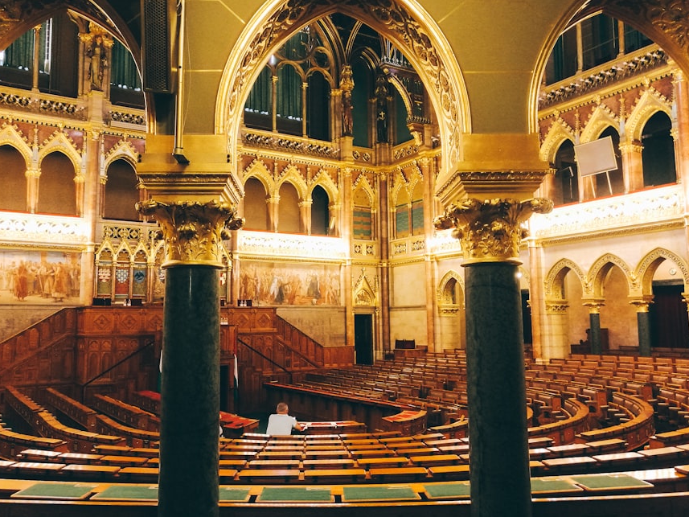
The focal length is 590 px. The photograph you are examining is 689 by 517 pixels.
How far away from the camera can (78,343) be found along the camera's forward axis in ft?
45.2

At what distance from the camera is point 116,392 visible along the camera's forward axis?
13.8m

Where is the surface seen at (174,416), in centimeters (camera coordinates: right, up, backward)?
(-121, -112, -413)

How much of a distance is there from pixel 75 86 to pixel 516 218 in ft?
53.5

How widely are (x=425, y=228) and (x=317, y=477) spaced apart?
1608 centimetres

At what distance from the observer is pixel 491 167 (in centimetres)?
448

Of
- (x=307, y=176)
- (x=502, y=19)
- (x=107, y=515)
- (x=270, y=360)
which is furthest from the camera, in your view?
(x=307, y=176)

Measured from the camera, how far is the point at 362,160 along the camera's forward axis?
2167 centimetres

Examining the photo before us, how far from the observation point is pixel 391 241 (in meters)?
21.7

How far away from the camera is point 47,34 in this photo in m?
16.8

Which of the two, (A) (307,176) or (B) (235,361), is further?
(A) (307,176)

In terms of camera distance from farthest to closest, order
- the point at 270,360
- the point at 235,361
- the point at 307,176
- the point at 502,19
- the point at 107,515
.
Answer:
the point at 307,176, the point at 270,360, the point at 235,361, the point at 502,19, the point at 107,515

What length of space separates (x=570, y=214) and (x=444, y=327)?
562 cm

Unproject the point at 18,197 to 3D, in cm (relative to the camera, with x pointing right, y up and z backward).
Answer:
(-949, 178, -1676)

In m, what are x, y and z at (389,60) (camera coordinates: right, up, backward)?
(1.60, 7.06, -20.83)

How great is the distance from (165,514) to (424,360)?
45.0 feet

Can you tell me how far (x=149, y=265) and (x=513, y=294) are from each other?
14.6m

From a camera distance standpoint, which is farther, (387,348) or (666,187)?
(387,348)

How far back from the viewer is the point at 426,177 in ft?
65.6

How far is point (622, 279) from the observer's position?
19689 mm

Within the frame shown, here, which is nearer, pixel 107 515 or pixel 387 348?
pixel 107 515

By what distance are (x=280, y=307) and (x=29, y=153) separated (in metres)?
8.70

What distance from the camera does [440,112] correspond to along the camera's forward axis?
5.33m
